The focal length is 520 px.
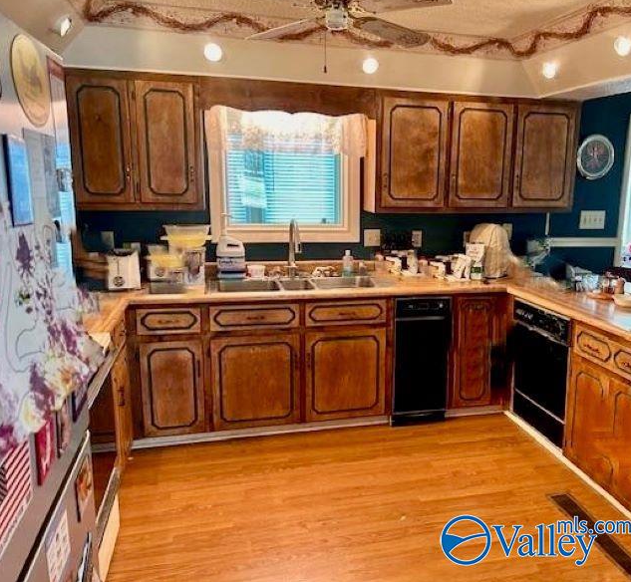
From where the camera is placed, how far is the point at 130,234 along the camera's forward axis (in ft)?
10.8

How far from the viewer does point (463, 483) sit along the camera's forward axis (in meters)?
2.66

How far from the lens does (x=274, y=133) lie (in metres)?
3.37

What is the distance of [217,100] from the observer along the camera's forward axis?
3010 mm

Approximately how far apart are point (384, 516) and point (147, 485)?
1.20m

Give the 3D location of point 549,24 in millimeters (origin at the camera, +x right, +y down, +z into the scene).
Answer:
(1356, -1543, 2985)

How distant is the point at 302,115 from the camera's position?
3368mm

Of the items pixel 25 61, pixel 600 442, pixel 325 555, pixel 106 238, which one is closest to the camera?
pixel 25 61

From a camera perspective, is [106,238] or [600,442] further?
[106,238]

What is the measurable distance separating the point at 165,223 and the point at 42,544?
101 inches

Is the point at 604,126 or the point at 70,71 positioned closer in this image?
the point at 70,71

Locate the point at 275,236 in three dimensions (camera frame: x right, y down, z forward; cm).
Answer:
(-27, -37, 354)

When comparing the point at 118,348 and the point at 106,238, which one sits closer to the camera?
the point at 118,348

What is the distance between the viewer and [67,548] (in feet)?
3.85

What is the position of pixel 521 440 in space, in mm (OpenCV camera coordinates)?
(1243, 904, 3115)

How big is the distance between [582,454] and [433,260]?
1.50m

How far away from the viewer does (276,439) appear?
3.11 metres

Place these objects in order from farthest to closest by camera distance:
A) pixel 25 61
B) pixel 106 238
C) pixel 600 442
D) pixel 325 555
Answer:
1. pixel 106 238
2. pixel 600 442
3. pixel 325 555
4. pixel 25 61

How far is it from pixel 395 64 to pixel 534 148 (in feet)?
3.59

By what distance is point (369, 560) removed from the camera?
2119 millimetres

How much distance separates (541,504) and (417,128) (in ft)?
7.39

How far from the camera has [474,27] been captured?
311 cm

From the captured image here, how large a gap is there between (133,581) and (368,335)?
1.76 m
